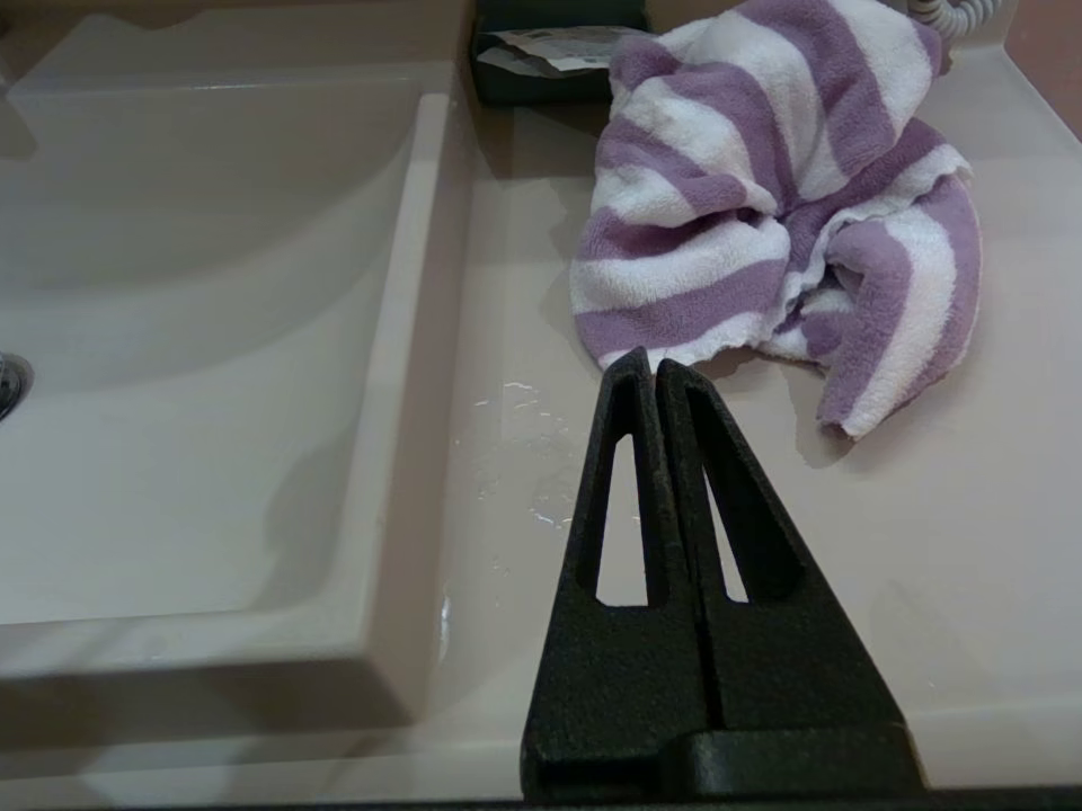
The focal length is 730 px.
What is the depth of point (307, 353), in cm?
37.0
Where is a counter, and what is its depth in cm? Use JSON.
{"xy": [1065, 508], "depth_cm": 26.9}
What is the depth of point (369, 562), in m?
0.211
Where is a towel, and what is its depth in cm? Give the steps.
Pixel: (773, 213)
Endpoints: (595, 168), (979, 240)
Apparent size = sqrt((979 - 595)^2 + (240 - 168)^2) = 391 px
Actual size ≈ 16.6 cm
Distance from the camera = focal length * actual size / apparent size = 730 * 16.6 / 391 = 31.0 cm
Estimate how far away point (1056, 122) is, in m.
0.417
